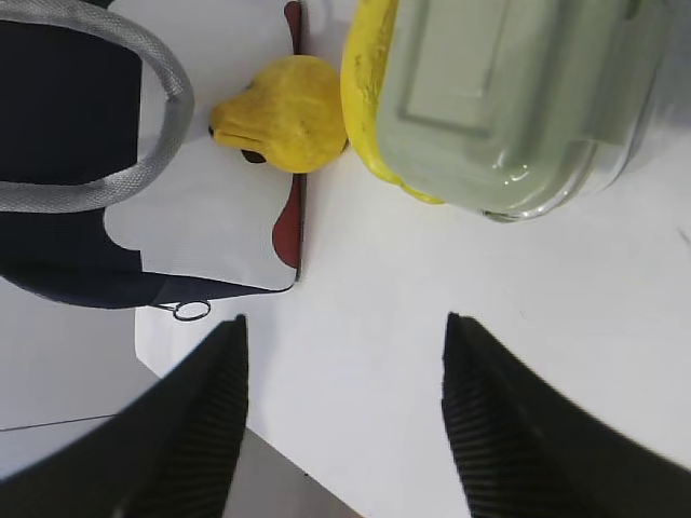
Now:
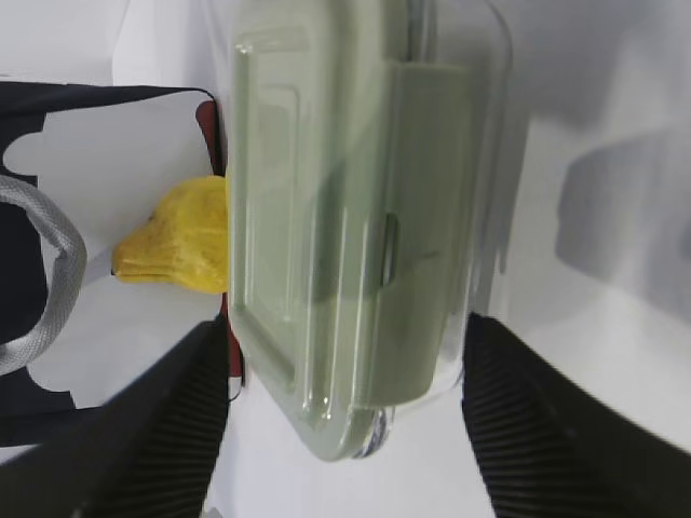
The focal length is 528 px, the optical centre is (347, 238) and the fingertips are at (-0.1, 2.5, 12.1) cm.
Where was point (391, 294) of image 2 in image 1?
[629, 29]
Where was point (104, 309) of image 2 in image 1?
[189, 172]
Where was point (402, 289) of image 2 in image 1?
[634, 33]
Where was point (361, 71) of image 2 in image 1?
out of view
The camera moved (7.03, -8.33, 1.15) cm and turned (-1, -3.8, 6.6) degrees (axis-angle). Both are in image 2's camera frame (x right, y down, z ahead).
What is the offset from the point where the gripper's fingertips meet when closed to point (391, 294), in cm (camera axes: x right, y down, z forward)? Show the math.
In image 1: (629, 29)
Lens distortion: small
With the camera's turn undone = (629, 29) rotated by (1, 3.8, -6.6) degrees = (650, -24)
Parallax in y = -24 − 294 = -318 px
Pixels from centre = -24 − 238 = -262 px
Depth = (focal length × move down − pixels from centre × move ahead) ÷ parallax = (528 × (-8.33) − (-262) × 1.15) ÷ (-318) = (-4398.24 − (-301.3)) ÷ (-318) = -4096.94 ÷ (-318) = 12.9 cm
Right of the camera = (x − centre x) × depth ÷ focal length = (391 − 347) × 12.9 ÷ 528 = 1.1 cm
Down from the camera = (y − centre y) × depth ÷ focal length = (294 − 238) × 12.9 ÷ 528 = 1.4 cm
Offset = (right, down, depth) − fingertips = (1.1, 1.4, 12.9) − (-0.1, 2.5, 12.1) = (1.2, -1.1, 0.8) cm
Between the fingers? maybe
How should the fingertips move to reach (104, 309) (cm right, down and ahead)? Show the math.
In image 1: (189, 172)
Lens distortion: small
With the camera's turn undone = (189, 172) rotated by (1, 3.8, -6.6) degrees = (219, 180)
Parallax in y = 180 − 309 = -129 px
Pixels from centre = 180 − 238 = -58 px
Depth = (focal length × move down − pixels from centre × move ahead) ÷ parallax = (528 × (-8.33) − (-58) × 1.15) ÷ (-129) = (-4398.24 − (-66.7)) ÷ (-129) = -4331.54 ÷ (-129) = 33.6 cm
Right of the camera ≈ -15.3 cm
Down from the camera ≈ 4.4 cm
Offset = (right, down, depth) − fingertips = (-15.3, 4.4, 33.6) − (-0.1, 2.5, 12.1) = (-15.2, 1.9, 21.5) cm
Between the fingers? no
